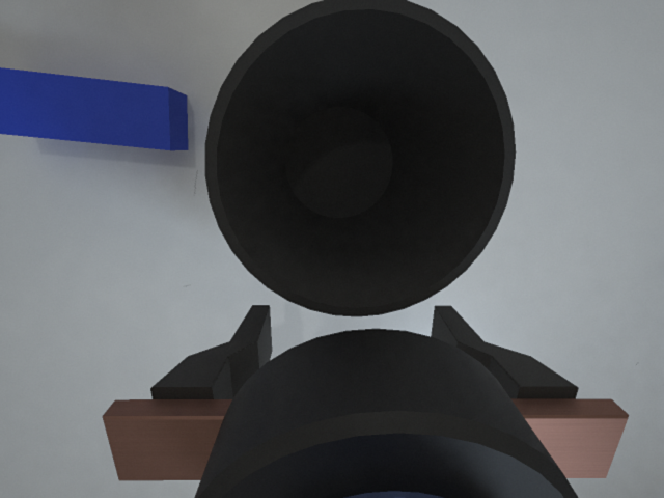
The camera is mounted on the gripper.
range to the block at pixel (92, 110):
0.130 metres
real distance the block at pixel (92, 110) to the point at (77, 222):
0.060 metres
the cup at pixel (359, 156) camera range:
0.158 metres
